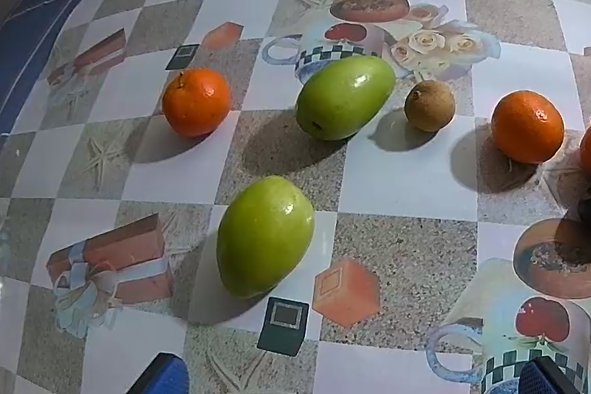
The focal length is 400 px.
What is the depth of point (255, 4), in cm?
25.2
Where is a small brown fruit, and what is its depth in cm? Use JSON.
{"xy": [432, 103], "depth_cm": 18.1}
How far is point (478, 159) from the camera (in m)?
0.191
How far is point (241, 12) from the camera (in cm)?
25.1
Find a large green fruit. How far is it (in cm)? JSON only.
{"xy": [265, 231], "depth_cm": 15.5}
